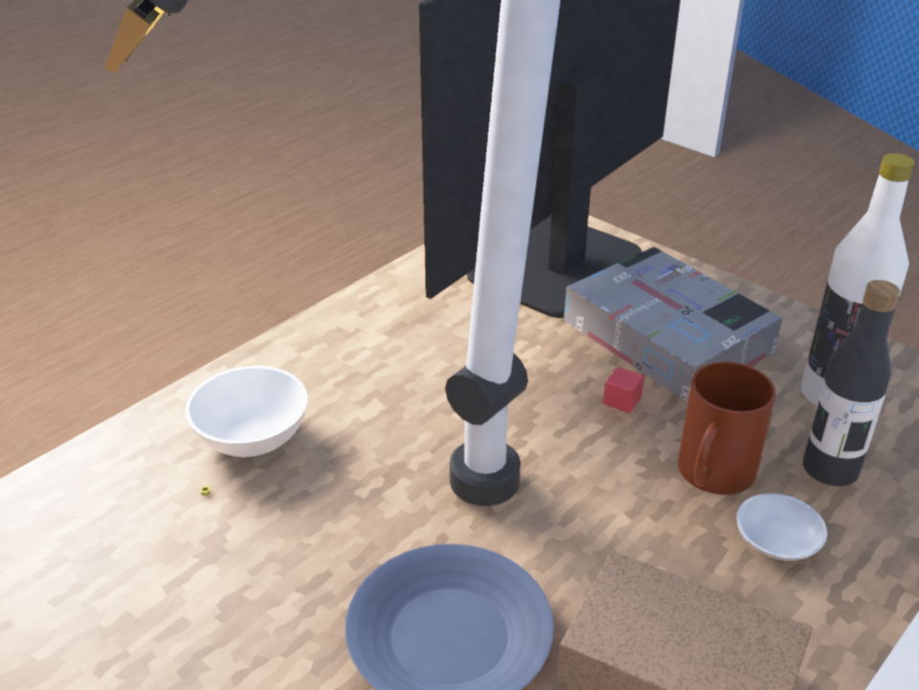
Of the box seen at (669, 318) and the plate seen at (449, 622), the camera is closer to the plate.
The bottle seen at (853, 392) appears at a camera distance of 102 cm.
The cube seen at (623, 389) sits 117 cm from the camera.
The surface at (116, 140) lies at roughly 378 cm from the camera.
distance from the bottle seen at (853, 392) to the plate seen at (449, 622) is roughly 46 cm
